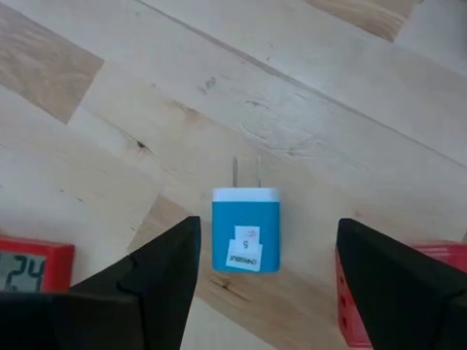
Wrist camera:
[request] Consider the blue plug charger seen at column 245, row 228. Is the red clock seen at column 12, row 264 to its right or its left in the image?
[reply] left
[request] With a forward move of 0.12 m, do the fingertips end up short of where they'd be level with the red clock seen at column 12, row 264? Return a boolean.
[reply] false
